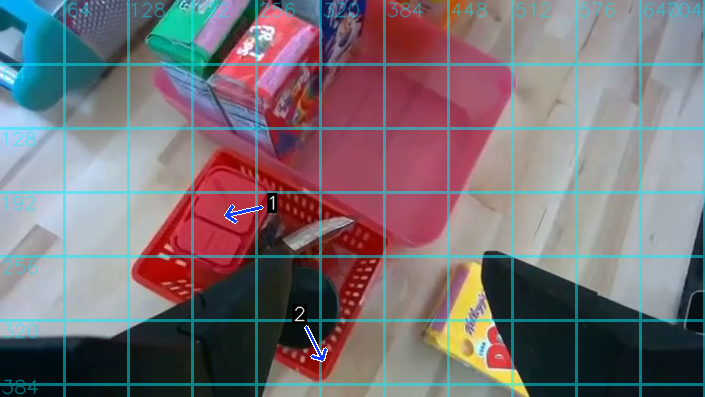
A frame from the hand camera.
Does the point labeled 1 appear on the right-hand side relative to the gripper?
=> no
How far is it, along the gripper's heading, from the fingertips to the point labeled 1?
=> Roughly 11.6 cm.
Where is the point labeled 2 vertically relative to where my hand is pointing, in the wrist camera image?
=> That's 12.8 cm down, gripper frame.
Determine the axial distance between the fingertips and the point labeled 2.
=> About 9.4 cm along the axis.
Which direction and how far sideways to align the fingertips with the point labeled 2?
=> Best guess: 3.3 cm left.
